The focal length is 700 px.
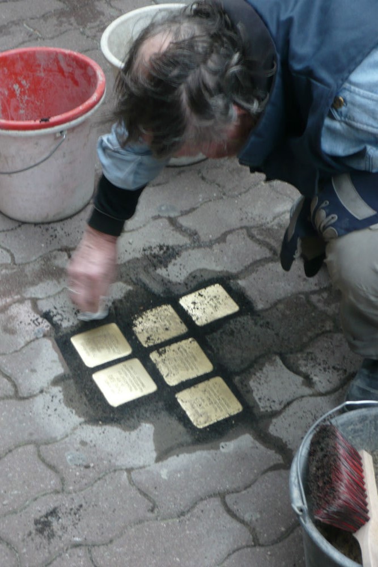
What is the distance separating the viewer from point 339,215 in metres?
1.76

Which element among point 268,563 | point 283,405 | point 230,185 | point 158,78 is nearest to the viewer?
point 158,78

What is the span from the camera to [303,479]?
1561mm

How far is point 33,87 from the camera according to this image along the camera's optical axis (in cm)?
254

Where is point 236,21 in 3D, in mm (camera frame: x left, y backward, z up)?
(-95, -1411, 526)

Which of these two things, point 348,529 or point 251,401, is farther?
point 251,401

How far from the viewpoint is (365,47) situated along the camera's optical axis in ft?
4.81

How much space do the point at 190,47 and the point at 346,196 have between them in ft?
1.99

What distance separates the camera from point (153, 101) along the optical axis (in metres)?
1.39

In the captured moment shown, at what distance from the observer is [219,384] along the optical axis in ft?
6.90

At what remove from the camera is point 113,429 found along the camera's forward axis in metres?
1.97

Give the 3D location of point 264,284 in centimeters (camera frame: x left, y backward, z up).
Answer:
(-26, -239, 0)

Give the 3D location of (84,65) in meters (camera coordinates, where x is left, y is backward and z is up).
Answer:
(0.36, -2.44, 0.76)

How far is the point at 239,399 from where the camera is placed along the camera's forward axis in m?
2.07

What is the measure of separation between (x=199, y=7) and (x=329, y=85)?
12.4 inches

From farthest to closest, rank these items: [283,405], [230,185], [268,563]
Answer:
1. [230,185]
2. [283,405]
3. [268,563]

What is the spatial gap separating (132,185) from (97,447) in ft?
2.36

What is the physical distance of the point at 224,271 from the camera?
7.97 ft

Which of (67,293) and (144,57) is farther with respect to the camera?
(67,293)

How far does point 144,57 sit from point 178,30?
0.08 meters

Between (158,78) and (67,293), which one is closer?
(158,78)

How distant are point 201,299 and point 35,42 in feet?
5.71

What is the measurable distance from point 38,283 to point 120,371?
0.46 m
